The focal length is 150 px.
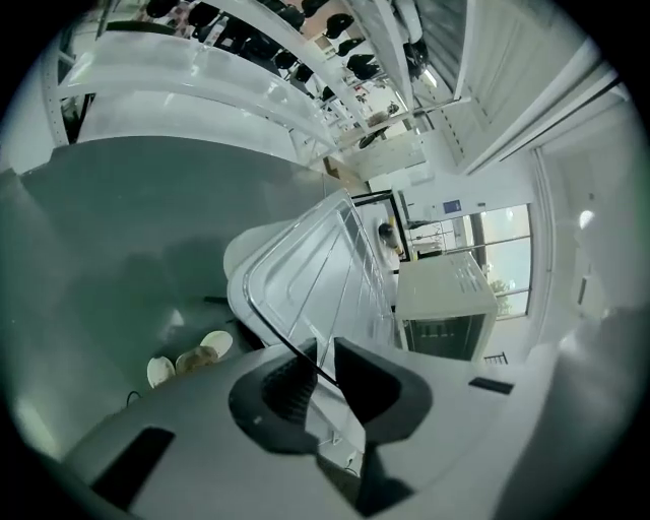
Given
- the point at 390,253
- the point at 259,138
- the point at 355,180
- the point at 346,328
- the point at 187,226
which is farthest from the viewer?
the point at 355,180

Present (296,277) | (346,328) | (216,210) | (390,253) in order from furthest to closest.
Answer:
(216,210)
(390,253)
(346,328)
(296,277)

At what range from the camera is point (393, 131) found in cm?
311.2

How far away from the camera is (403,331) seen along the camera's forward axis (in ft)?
1.264

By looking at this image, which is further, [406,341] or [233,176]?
[233,176]

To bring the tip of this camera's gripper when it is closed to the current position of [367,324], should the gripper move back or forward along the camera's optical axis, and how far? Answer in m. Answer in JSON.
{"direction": "forward", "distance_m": 0.152}

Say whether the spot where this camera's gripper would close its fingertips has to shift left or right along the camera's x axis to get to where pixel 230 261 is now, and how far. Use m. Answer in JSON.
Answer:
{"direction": "left", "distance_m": 0.070}

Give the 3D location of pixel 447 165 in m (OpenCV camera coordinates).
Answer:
(3.104, -2.473, 2.822)

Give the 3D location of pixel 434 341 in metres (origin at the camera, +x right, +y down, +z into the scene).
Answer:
(0.468, 0.329, 0.525)

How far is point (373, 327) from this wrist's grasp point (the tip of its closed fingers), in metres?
0.210

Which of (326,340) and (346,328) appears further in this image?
(346,328)

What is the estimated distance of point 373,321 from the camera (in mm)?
288

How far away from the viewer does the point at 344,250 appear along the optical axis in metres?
0.228

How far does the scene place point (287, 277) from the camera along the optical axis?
13.0 centimetres

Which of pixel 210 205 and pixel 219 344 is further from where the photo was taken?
pixel 210 205

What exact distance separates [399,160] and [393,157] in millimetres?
171

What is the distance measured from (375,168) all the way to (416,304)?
4203 millimetres

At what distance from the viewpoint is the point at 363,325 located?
0.246 m

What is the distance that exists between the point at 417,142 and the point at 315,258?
15.142 ft

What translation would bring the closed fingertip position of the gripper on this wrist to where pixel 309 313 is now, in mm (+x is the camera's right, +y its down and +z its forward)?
(-21, -5, 36)

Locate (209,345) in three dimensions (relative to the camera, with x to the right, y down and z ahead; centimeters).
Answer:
(-51.8, 37.6, 56.0)

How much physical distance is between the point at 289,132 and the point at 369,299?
2271 millimetres

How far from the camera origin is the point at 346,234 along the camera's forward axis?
0.241 metres

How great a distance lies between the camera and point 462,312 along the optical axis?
0.271m

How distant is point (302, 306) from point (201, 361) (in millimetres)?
608

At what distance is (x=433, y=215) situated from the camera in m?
3.421

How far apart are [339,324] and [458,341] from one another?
636 millimetres
